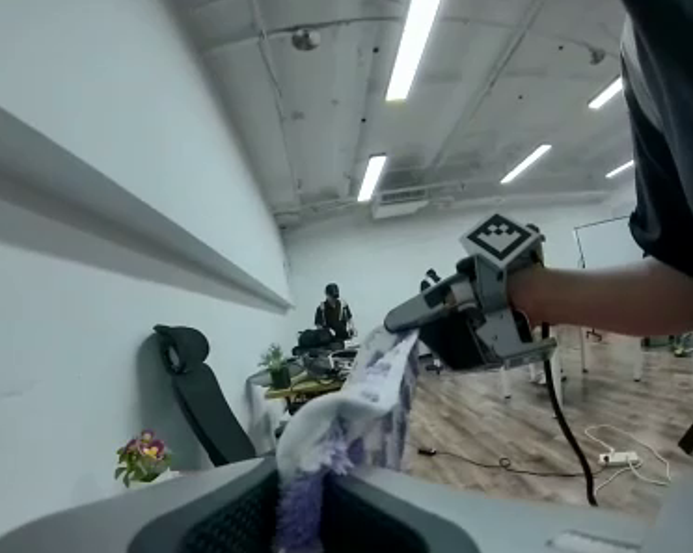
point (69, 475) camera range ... 0.297 meters
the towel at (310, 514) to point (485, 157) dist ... 5.648 meters
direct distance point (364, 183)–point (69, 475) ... 4.114 meters
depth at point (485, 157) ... 4.700 meters
